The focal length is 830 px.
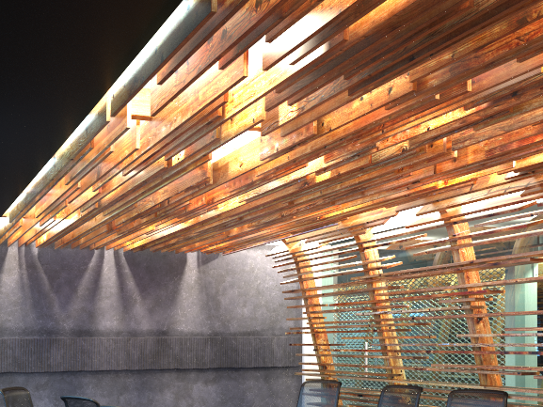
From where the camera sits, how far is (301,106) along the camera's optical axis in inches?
188

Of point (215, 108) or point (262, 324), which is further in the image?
point (262, 324)

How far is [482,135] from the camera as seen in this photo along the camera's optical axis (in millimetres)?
5475

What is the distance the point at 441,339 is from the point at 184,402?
12.6 feet

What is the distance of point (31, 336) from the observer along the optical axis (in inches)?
434

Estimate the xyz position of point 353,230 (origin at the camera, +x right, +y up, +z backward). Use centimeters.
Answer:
(89, -29, -917)

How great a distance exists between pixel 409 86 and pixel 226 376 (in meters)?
8.41

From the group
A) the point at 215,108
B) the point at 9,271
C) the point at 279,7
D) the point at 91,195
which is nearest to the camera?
the point at 279,7

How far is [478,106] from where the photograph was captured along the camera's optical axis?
4772mm

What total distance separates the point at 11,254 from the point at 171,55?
26.2ft

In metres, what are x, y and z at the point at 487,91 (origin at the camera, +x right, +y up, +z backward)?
(1.17, 0.61, -4.48)

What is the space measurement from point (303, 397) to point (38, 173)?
4325mm

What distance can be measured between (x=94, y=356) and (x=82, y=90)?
7274mm

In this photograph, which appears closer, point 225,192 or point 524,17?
point 524,17

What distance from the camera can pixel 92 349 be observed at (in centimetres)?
1133

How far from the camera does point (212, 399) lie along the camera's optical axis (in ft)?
39.3

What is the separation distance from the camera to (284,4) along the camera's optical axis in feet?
11.0

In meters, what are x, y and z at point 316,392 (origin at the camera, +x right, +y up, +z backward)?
(0.50, -2.10, -9.53)

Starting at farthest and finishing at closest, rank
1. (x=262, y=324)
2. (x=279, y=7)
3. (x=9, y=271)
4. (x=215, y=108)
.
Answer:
(x=262, y=324), (x=9, y=271), (x=215, y=108), (x=279, y=7)

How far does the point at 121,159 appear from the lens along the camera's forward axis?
5.87 metres

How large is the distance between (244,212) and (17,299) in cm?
419

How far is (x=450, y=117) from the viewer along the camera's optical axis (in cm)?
500
